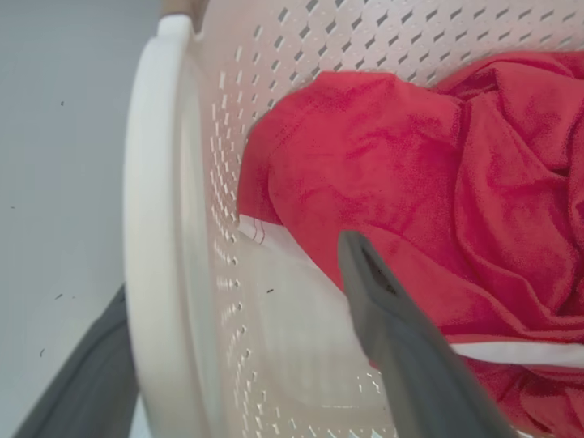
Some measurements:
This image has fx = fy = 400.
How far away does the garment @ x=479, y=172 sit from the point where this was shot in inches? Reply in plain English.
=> The garment @ x=479, y=172 sits about 7.9 inches away.
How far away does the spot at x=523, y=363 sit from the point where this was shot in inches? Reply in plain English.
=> The spot at x=523, y=363 sits about 7.3 inches away.
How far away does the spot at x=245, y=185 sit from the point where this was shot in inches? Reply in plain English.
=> The spot at x=245, y=185 sits about 9.1 inches away.
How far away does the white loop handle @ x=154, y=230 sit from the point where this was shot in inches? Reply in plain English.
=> The white loop handle @ x=154, y=230 sits about 2.8 inches away.
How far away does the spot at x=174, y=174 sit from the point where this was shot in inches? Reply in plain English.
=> The spot at x=174, y=174 sits about 2.9 inches away.
